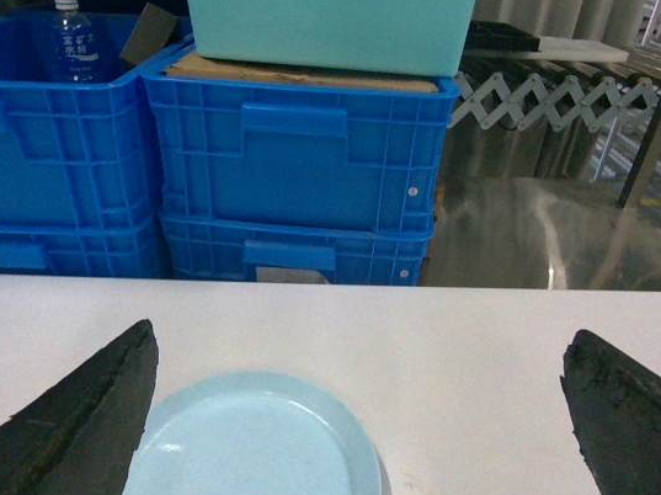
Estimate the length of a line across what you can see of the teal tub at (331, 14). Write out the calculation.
True size ≈ 29.8 cm
Edges: (188, 4), (469, 24)
Apparent size = √((469 - 188)² + (24 - 4)²) = 282 px
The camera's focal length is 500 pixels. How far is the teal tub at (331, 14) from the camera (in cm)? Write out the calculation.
Distance from the camera = focal length × true size / apparent size = 500 × 29.8 / 282 = 52.8 cm
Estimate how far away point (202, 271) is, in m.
0.592
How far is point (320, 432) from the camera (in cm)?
37.5
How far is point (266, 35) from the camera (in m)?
0.535
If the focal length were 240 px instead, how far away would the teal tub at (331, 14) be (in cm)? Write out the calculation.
Distance from the camera = focal length × true size / apparent size = 240 × 29.8 / 282 = 25.4 cm
